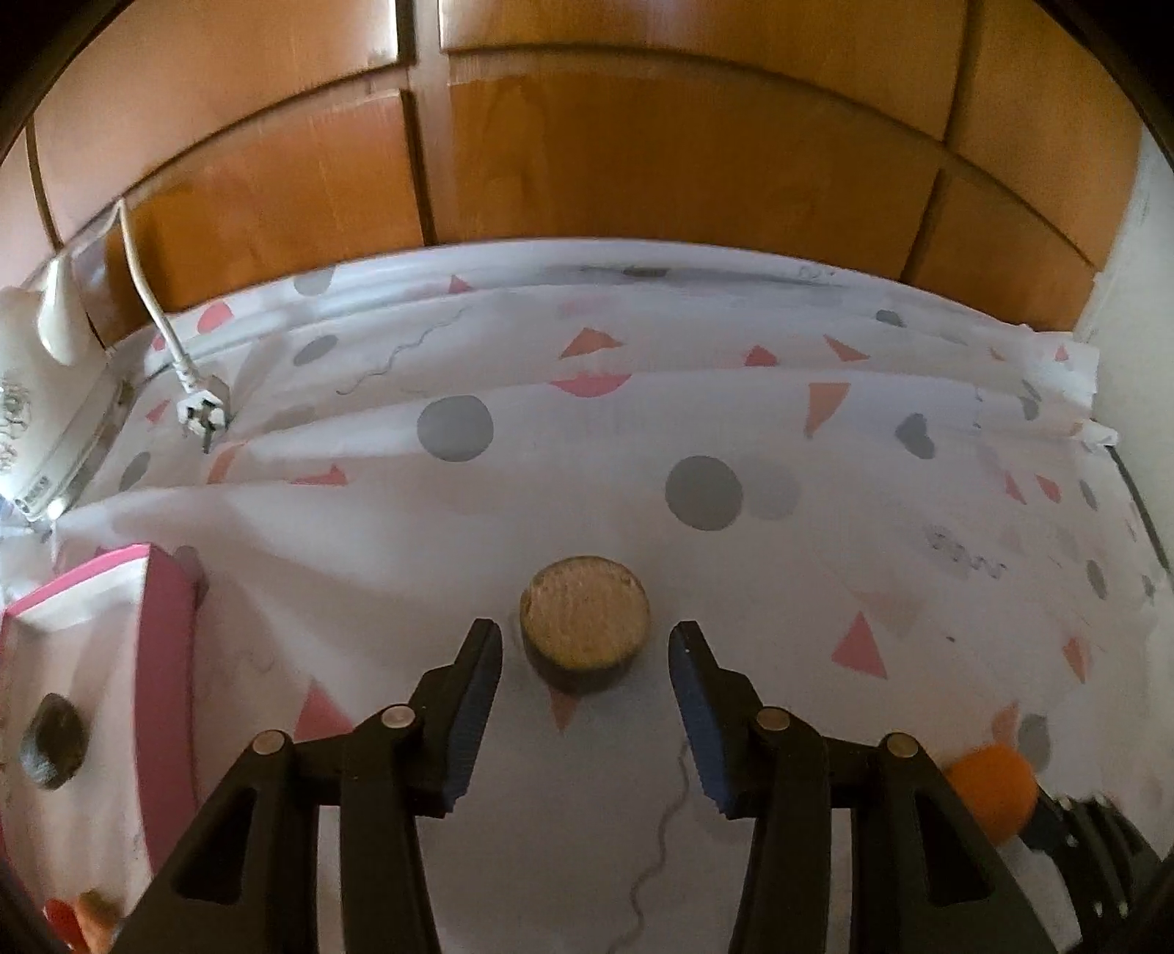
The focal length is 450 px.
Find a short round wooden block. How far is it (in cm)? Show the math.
Pixel: (585, 632)
Endpoints: (522, 637), (650, 609)
Apparent size = √((650 - 522)² + (637 - 609)²) = 131 px
True size ≈ 3.4 cm
Depth = focal length × true size / apparent size = 450 × 3.4 / 131 = 11.7 cm
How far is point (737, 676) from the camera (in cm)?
8.9
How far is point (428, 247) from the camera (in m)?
0.249
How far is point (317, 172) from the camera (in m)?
0.187
